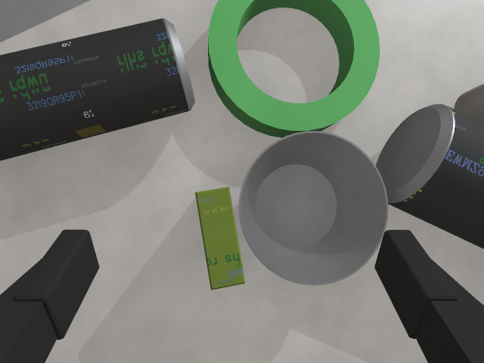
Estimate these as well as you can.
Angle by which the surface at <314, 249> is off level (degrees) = 65
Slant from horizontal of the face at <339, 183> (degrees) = 65
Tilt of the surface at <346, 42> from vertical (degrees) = 0
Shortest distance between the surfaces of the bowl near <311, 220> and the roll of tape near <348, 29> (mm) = 10
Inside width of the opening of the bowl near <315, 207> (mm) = 83
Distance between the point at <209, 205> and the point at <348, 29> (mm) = 151
